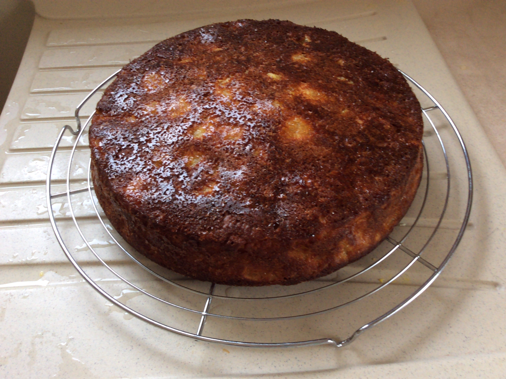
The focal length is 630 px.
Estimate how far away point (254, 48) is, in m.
0.523
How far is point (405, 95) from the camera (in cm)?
48.7
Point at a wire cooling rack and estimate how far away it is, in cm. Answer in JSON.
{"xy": [277, 303], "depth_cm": 45.2}
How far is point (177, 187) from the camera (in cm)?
42.9
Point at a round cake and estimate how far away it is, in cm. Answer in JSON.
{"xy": [256, 151], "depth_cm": 44.4}
